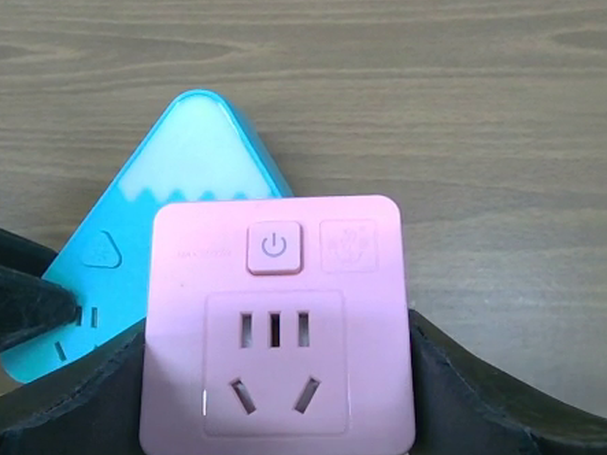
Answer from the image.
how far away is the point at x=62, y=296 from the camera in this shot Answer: Somewhere near 19.3 centimeters.
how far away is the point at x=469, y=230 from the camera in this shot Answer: Somewhere near 22.7 centimeters.
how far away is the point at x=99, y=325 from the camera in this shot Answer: Somewhere near 19.9 centimeters.
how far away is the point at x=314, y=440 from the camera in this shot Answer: Somewhere near 11.1 centimeters.
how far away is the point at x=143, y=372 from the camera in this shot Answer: Somewhere near 12.1 centimeters.
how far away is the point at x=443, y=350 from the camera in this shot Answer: Somewhere near 11.0 centimeters.
